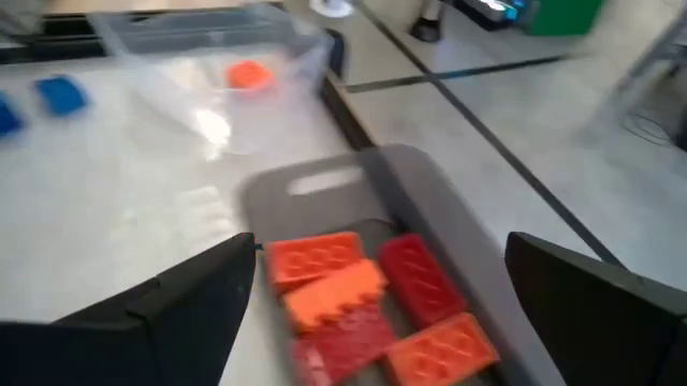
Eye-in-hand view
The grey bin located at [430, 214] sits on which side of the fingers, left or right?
Right.
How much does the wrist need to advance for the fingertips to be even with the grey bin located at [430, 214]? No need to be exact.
Around 14cm forward.
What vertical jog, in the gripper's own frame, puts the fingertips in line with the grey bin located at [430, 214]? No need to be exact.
Move the gripper 5cm down.
